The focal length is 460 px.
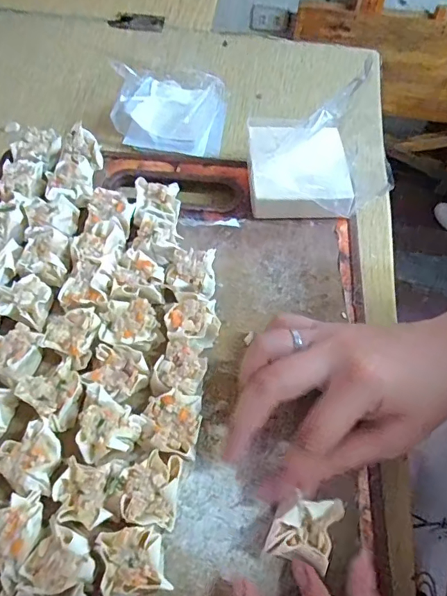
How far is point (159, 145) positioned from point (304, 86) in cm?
17.7

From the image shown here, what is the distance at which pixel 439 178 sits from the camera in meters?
1.764

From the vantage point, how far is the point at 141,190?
35.4cm

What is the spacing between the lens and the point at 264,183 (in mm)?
351

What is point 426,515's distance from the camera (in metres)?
0.302

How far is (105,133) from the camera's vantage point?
0.438 metres

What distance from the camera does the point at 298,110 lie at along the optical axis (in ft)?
1.519

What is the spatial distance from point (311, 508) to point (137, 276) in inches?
7.08

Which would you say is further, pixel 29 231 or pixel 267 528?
pixel 29 231

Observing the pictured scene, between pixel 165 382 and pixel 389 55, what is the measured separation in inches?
59.89

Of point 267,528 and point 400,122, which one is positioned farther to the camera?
point 400,122

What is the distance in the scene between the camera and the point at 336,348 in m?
0.247

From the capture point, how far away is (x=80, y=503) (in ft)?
0.788

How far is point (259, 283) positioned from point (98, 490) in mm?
174

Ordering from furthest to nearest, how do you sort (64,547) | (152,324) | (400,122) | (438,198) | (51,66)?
(438,198), (400,122), (51,66), (152,324), (64,547)

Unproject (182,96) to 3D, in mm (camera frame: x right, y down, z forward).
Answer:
(-40, -200, 458)

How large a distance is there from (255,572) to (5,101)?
46.5 cm

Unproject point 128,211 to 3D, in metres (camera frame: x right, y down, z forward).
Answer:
(-0.071, -0.065, 0.345)

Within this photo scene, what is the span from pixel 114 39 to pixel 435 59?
1.280m

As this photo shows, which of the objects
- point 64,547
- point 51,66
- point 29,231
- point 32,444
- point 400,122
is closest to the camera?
point 64,547

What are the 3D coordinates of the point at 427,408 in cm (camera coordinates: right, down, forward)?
(11.0, 6.0, 24.8)

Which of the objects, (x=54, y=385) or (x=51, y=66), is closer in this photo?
(x=54, y=385)

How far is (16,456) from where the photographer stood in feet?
0.826
